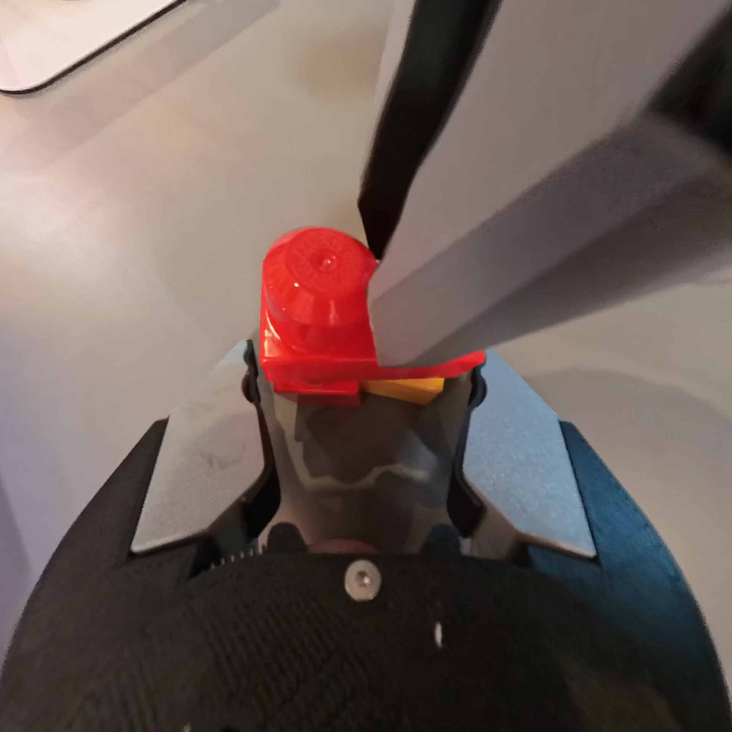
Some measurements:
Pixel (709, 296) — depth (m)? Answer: 0.156 m
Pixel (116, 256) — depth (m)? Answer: 0.172 m
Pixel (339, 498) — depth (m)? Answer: 0.138 m
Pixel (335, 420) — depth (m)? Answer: 0.147 m
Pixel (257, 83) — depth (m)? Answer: 0.202 m
